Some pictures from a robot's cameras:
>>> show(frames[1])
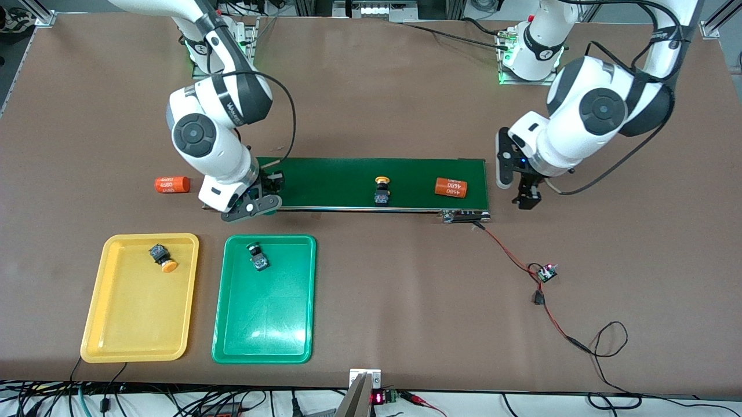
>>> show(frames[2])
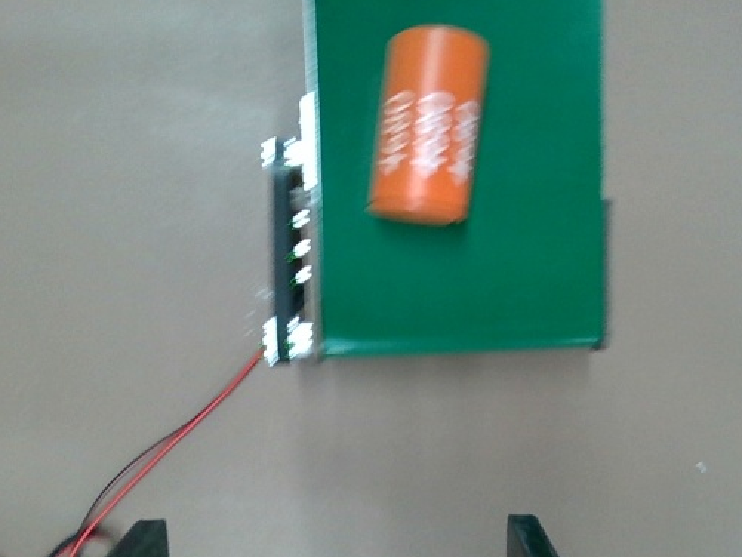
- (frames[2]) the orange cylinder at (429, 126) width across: 1.9 in
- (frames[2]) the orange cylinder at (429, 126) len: 3.7 in
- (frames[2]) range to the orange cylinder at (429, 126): 10.7 in
